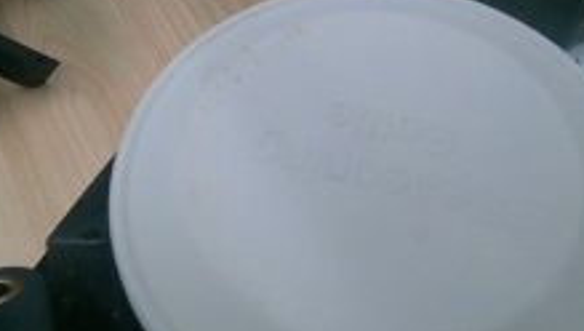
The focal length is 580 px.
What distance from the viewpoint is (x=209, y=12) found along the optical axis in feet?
1.124

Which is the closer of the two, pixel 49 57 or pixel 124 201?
pixel 124 201

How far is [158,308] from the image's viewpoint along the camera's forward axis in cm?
6.5

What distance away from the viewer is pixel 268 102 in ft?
0.262

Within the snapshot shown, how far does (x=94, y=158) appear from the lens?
0.944ft

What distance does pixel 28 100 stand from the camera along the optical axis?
31.0cm

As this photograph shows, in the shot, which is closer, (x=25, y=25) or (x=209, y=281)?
(x=209, y=281)

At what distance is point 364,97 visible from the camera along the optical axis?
3.13 inches

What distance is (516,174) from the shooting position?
73 mm

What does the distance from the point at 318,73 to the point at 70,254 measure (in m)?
0.041

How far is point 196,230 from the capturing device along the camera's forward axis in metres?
0.071

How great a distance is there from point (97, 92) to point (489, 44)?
0.871ft

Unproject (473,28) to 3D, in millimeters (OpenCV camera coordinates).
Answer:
(27, -20, 84)

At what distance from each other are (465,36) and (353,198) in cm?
3.1

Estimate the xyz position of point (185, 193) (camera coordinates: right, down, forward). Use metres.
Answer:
(-0.013, 0.003, 0.073)

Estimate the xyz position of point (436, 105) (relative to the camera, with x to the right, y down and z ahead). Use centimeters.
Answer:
(1.9, -0.8, 7.8)

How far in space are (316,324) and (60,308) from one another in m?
0.034

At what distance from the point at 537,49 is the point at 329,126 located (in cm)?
3.2

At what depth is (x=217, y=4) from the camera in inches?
13.64

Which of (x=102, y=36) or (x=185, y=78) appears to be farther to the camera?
(x=102, y=36)

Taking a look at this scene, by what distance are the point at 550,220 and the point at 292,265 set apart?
0.103ft
